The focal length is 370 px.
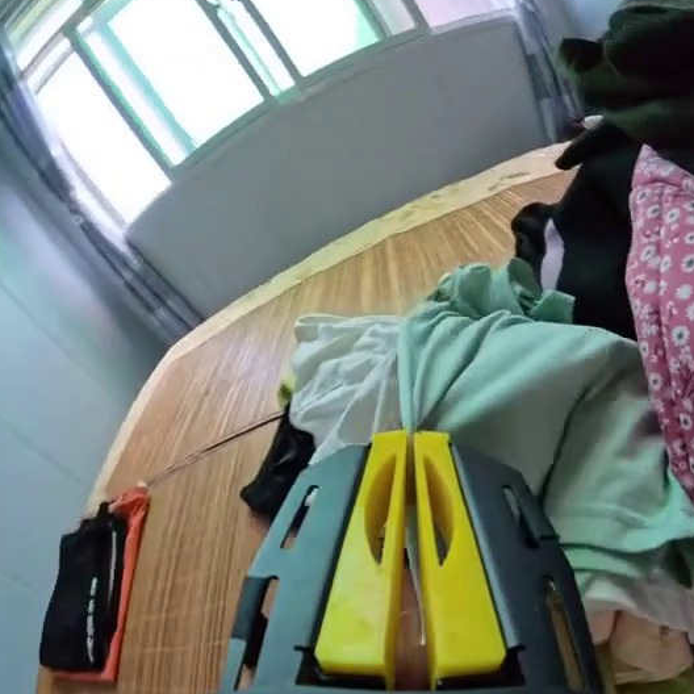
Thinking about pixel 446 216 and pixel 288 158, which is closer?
pixel 446 216

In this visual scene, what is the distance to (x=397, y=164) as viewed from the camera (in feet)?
6.315

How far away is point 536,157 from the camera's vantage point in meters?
1.122

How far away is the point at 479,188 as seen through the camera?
1.132m

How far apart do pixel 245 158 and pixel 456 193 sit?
4.254ft

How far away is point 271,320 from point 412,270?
1.495 feet

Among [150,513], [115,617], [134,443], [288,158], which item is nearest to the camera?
[115,617]

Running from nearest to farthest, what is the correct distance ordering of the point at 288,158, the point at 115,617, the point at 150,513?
the point at 115,617 → the point at 150,513 → the point at 288,158

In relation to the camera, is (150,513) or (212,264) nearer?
(150,513)

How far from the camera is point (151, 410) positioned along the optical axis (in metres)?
1.170

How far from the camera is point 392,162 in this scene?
75.63 inches

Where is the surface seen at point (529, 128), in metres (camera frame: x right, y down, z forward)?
(0.907, -1.278, 1.764)

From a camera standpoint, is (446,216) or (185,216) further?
(185,216)

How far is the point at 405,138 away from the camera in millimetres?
1864

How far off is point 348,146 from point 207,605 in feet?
6.741

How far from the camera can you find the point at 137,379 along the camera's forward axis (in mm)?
2074

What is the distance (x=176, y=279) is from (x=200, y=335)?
38.68 inches

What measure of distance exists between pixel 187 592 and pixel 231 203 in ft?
6.594

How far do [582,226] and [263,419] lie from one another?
1.969ft

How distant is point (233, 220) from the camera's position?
2.083 metres

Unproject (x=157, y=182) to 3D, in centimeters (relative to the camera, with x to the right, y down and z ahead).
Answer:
(-114.5, -103.2, 205.6)

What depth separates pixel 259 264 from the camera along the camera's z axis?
2.193 meters

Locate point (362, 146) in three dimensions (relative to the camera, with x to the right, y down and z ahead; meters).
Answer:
(0.040, -1.074, 1.895)
